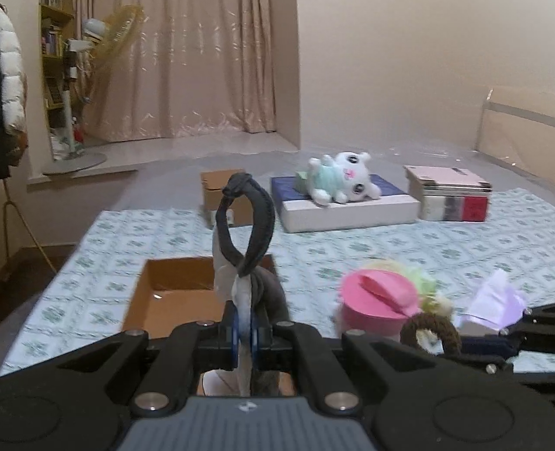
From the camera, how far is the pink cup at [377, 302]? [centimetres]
32.3 centimetres.
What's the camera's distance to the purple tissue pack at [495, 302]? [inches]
15.5 inches.
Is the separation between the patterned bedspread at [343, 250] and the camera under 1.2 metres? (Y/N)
Y.
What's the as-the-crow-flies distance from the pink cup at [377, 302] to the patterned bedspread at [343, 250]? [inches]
14.6 inches.
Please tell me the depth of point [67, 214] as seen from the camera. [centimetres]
149.4 centimetres.
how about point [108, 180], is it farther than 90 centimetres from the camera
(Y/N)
Y.
